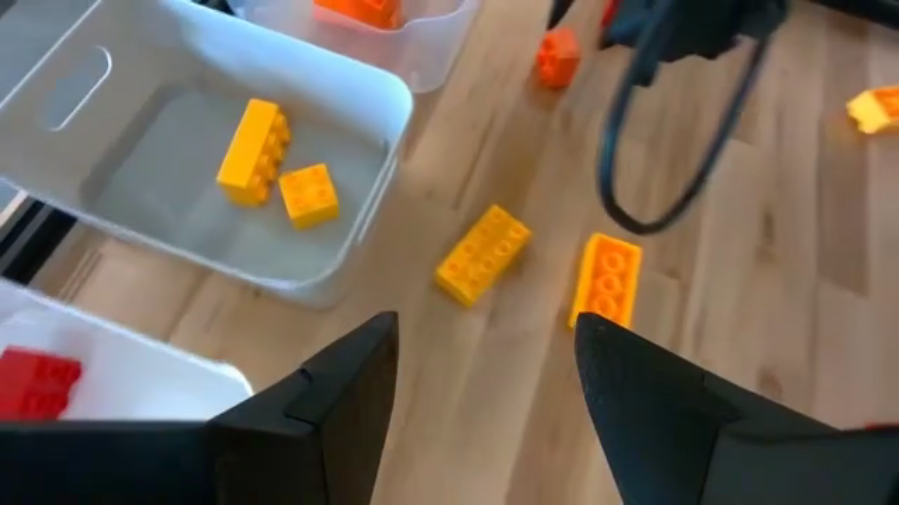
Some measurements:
Would the right arm have the shorter reach to the red block at <34, 382>, if arms stood at the photo's left and right edges?
=> No
A gripper sweeps horizontally across the image from the right edge to the left edge. Which does it pass first, the red block at <34, 382> or the orange block at <606, 278>?
=> The orange block
Suppose a toy car drives from the yellow bin at <84, 133> straight to the photo's right side. Does it have to cross the middle of the photo?
=> Yes
If the gripper swept sideways toward the orange block at <606, 278>, which of its sides, left or right, would the gripper reach last, as seen from the camera?
=> Right
